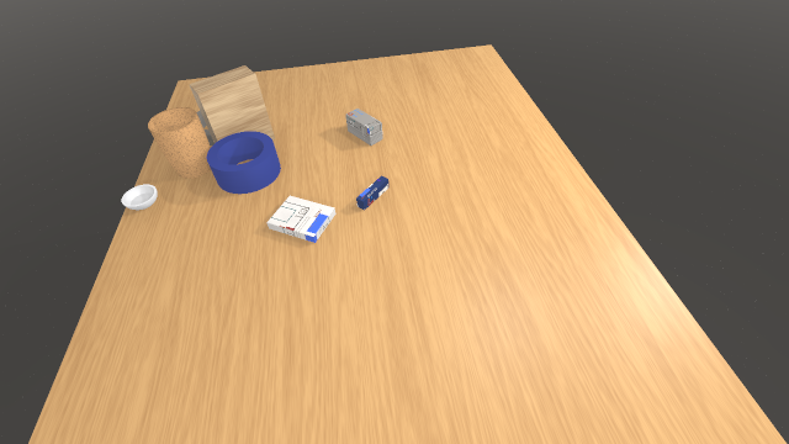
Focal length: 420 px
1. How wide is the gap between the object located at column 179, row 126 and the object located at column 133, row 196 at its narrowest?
about 45 millimeters
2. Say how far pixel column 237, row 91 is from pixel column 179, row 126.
about 124 millimeters
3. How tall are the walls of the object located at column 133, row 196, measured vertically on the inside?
about 12 millimeters
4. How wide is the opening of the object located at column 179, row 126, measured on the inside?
about 70 millimeters
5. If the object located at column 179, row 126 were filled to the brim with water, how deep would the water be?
about 93 millimeters
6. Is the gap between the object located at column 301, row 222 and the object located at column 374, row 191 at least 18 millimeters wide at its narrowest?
yes
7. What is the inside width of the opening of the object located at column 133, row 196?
about 47 millimeters
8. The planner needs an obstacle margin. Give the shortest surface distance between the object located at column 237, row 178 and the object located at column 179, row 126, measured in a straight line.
about 12 millimeters
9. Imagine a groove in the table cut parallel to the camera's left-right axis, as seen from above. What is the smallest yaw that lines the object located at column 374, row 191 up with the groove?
about 54°
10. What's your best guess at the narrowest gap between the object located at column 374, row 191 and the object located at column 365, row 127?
about 108 millimeters
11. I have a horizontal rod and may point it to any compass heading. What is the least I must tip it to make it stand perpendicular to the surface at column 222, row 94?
about 1°
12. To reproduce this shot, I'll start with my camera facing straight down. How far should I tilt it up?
about 44°
